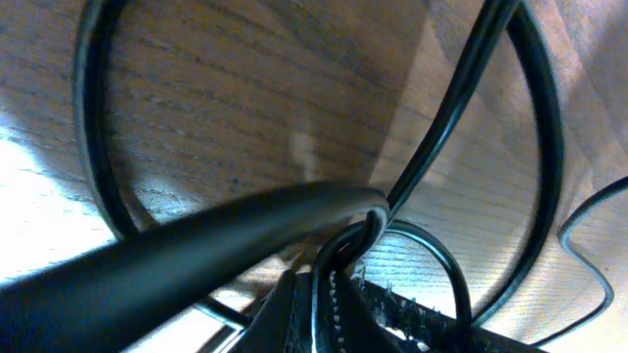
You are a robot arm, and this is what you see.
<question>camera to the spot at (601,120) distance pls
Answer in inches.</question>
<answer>around 5in</answer>
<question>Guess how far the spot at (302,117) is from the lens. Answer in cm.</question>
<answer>around 7cm</answer>
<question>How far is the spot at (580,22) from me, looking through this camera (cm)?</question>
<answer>around 9cm</answer>
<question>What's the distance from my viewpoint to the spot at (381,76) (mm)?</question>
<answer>around 76mm</answer>
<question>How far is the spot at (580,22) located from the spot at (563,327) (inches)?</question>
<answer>around 14in</answer>
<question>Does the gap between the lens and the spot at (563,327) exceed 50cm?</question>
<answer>no</answer>
